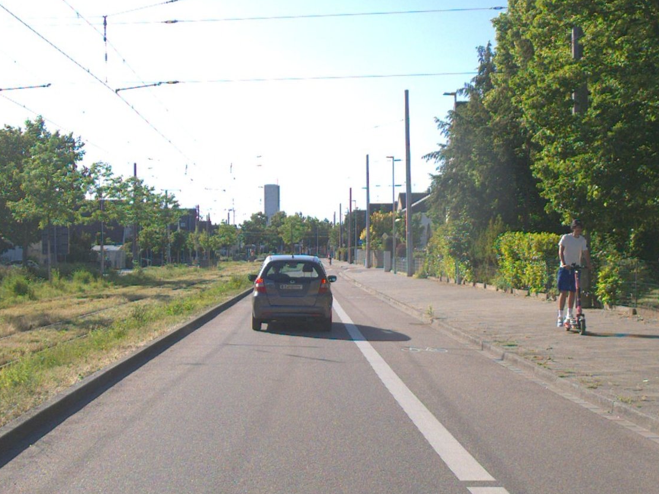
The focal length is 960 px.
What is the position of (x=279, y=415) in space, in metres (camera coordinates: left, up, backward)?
(0.47, -1.52, -9.01)

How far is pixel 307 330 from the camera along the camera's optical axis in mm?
19181

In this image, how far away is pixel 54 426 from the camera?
8.29 m

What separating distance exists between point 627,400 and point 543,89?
11389mm

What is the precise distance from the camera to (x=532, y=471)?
266 inches

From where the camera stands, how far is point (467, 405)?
32.1 ft

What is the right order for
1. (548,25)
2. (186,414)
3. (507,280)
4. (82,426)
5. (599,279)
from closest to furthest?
(82,426) → (186,414) → (548,25) → (599,279) → (507,280)

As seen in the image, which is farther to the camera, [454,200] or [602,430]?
[454,200]

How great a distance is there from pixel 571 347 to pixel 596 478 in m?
8.12

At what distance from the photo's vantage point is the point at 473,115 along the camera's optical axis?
39.5 meters

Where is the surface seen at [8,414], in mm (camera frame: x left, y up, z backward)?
(2747, -1360, -8109)

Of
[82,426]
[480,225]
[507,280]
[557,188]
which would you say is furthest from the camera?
[480,225]

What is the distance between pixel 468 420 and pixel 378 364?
176 inches

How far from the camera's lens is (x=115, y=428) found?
824 centimetres

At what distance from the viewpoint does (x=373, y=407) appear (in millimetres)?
9590

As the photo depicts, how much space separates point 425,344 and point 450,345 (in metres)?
0.44

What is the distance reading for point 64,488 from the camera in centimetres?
618

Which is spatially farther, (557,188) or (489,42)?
(489,42)

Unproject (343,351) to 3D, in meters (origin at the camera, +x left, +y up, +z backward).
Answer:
(-0.22, -1.56, -15.07)

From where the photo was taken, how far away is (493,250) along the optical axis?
3639 centimetres

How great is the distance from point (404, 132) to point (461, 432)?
57.3 m

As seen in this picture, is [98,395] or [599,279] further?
[599,279]

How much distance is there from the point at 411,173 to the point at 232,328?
154 feet
